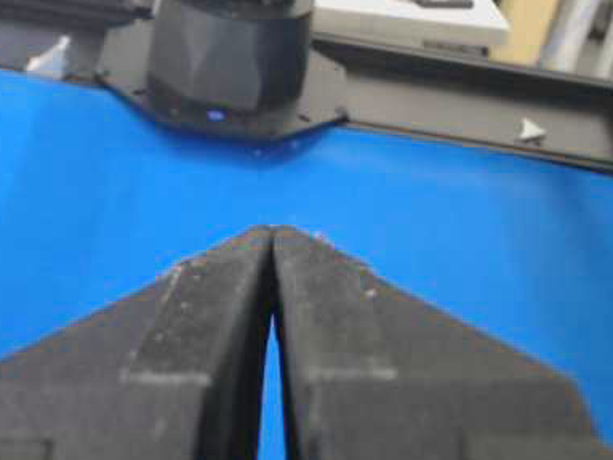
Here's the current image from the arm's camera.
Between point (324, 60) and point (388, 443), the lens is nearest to point (388, 443).
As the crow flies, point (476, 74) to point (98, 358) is 0.874 m.
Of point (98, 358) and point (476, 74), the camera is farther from point (476, 74).
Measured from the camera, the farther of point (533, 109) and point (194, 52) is point (533, 109).
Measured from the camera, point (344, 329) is 0.107 m away.
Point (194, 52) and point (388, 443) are 0.710 m apart.
